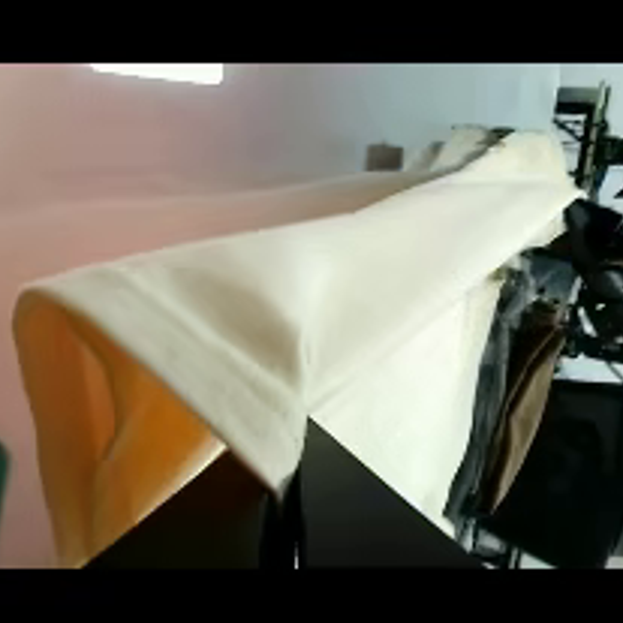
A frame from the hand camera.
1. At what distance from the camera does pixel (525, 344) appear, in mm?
About 978 mm from the camera.
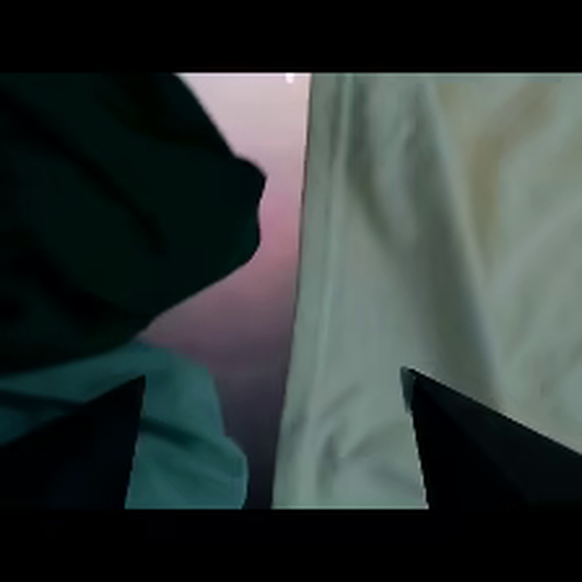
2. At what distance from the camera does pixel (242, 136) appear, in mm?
About 274 mm from the camera.
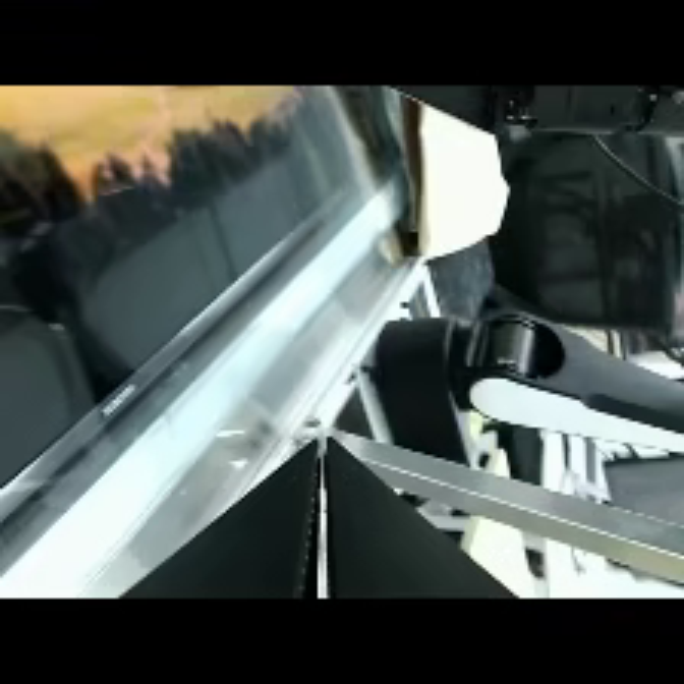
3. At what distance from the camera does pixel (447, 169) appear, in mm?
About 842 mm from the camera.
